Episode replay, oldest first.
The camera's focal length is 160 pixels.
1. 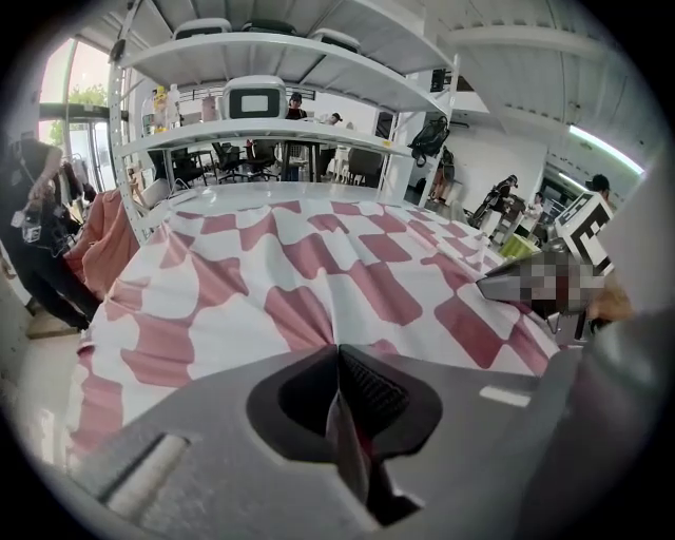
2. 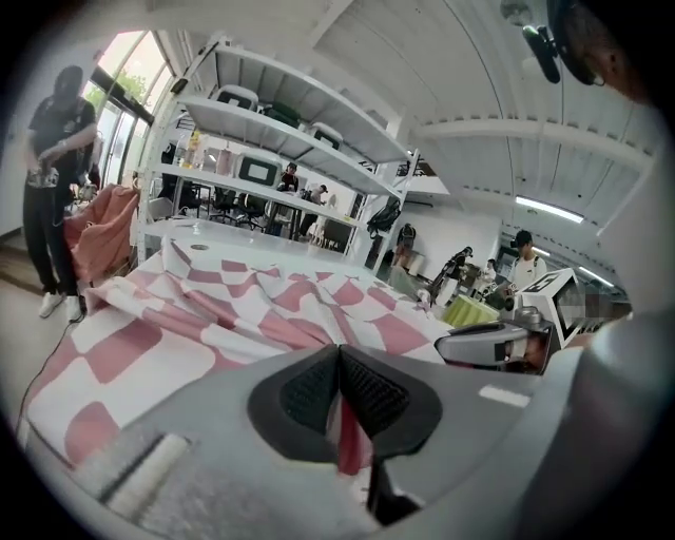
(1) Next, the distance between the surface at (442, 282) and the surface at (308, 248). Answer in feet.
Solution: 11.6 ft.
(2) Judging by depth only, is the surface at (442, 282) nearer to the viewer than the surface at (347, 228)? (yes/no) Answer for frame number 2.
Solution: No.
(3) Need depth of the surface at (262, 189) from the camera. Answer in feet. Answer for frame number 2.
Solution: 2.9 ft.
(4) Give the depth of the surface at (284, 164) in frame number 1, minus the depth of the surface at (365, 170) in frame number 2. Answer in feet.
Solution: 1.3 ft.
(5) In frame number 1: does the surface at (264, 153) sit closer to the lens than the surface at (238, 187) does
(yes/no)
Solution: No.
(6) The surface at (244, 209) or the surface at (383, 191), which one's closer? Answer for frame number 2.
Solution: The surface at (383, 191).
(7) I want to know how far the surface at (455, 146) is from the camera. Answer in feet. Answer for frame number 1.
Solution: 10.4 ft.
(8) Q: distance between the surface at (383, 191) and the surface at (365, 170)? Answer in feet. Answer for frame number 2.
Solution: 1.4 ft.
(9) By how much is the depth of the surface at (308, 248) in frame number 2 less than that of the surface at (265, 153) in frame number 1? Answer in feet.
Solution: 4.2 ft.
